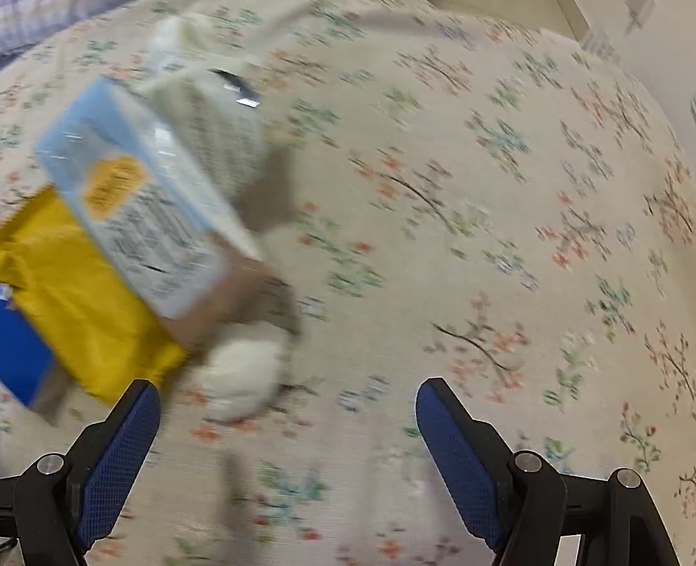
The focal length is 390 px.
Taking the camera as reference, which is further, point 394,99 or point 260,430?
point 394,99

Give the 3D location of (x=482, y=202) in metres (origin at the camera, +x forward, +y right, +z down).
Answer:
(0.215, 0.080, -0.046)

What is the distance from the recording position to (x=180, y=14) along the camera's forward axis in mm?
241

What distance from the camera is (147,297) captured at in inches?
5.30

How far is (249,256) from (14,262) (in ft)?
0.397

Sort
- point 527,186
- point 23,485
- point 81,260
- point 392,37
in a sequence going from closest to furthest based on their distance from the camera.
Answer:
point 23,485
point 81,260
point 527,186
point 392,37

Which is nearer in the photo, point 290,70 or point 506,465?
point 506,465

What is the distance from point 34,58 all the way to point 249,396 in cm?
38.2

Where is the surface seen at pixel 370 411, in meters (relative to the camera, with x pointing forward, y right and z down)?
(0.167, 0.011, 0.057)

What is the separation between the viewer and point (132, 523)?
13.5cm

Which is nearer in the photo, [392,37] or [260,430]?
[260,430]

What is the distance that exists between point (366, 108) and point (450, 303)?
13.1 cm

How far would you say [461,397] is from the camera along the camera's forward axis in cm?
17.4

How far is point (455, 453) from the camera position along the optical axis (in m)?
0.088

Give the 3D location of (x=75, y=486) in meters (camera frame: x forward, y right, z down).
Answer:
(0.057, -0.054, 0.043)

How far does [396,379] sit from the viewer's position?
0.569ft

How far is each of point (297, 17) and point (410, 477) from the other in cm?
31.0

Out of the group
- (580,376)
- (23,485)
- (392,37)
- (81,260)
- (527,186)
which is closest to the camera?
(23,485)

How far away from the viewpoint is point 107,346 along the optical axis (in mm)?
144

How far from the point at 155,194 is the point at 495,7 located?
126.5cm

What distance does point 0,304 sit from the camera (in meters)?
0.147

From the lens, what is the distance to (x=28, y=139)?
0.206 meters

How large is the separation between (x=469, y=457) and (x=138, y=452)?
0.085 metres
